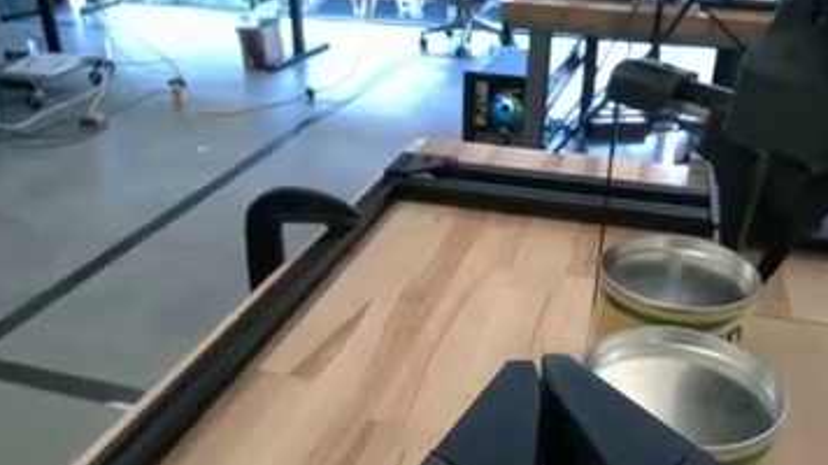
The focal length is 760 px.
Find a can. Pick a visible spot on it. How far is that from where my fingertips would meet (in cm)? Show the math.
Where the fingertips would meet: pixel (535, 391), depth ≈ 11.0 cm
Can: pixel (687, 375), depth ≈ 26.1 cm
Forward = object depth - fingertip depth = 26.1 - 11.0 = 15.1 cm
Right of the fingertips ≈ 6.7 cm
Down from the fingertips ≈ 2.1 cm
Straight-line distance = sqrt(forward^2 + right^2 + down^2) = sqrt(15.1^2 + 6.7^2 + 2.1^2) = 16.7 cm
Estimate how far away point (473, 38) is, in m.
5.00
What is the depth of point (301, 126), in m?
3.64
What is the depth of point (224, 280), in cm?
231.2
